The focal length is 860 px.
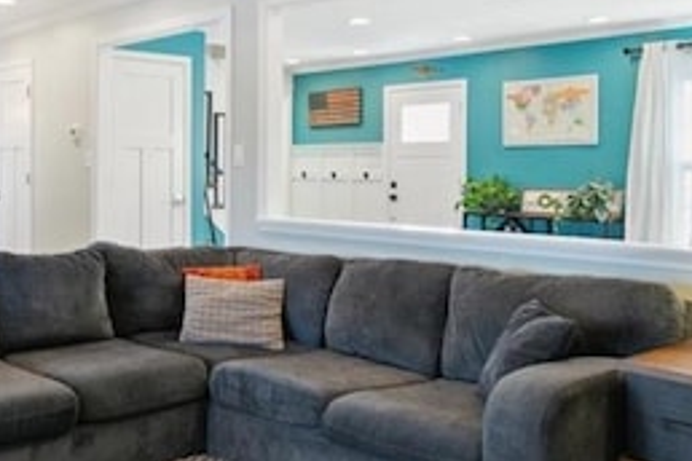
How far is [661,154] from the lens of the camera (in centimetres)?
744

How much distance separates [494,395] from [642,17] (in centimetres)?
536

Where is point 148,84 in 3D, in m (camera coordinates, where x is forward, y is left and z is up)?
(6.70, 1.60, 1.18)

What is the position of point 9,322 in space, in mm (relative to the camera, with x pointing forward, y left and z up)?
(3643, 1493, -412)

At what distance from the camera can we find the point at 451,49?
8.76m

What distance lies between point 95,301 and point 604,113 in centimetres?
531

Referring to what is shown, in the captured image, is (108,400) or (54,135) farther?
(54,135)

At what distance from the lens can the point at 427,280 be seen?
150 inches

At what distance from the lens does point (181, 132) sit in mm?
7059

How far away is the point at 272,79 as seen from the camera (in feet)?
16.5

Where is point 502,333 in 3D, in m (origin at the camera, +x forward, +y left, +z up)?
(3.36, -0.56, -0.38)

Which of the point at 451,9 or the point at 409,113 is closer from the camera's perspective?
the point at 451,9

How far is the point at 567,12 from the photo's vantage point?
6993 mm

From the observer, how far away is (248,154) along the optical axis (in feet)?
16.8

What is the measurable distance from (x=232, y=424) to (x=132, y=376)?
0.48 m

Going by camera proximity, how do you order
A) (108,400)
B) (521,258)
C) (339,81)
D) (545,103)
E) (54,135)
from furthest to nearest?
(339,81)
(545,103)
(54,135)
(521,258)
(108,400)

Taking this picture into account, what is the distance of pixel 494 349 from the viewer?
3.28 meters

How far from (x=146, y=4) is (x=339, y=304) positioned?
2929mm

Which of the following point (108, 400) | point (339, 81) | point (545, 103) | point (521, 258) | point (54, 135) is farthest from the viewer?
point (339, 81)

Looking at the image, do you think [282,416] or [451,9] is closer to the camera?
[282,416]

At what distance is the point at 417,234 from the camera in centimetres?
440

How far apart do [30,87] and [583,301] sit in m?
5.16

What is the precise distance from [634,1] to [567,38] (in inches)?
54.9
